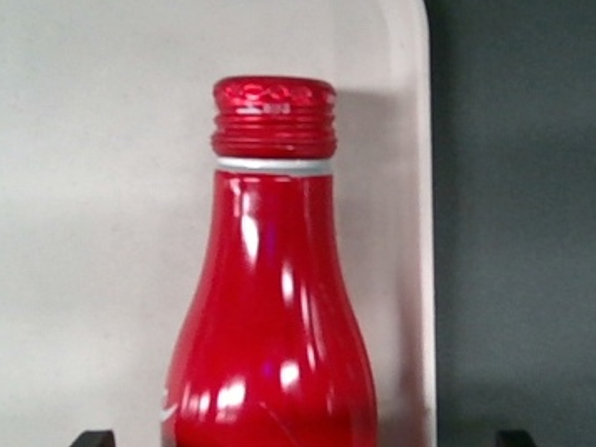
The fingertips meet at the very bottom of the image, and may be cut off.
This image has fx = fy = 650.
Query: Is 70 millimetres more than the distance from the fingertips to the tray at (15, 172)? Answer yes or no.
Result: No.
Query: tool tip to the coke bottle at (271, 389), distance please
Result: Something like 0.025 metres.
